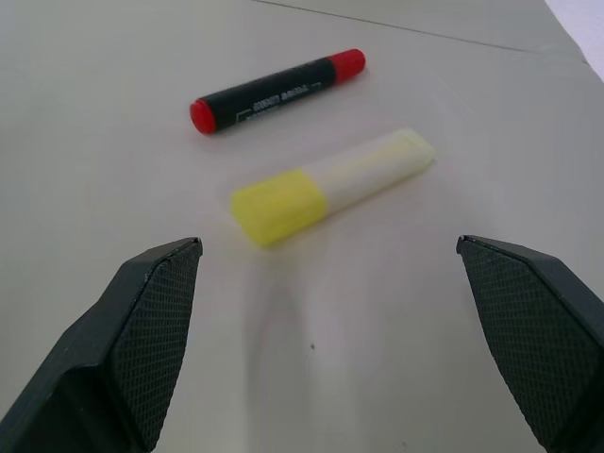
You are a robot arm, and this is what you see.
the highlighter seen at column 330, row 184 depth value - 16.6 centimeters
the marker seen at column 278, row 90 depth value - 20.4 centimeters
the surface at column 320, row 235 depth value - 16.7 centimeters
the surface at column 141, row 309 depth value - 6.5 centimeters
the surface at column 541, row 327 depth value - 6.8 centimeters
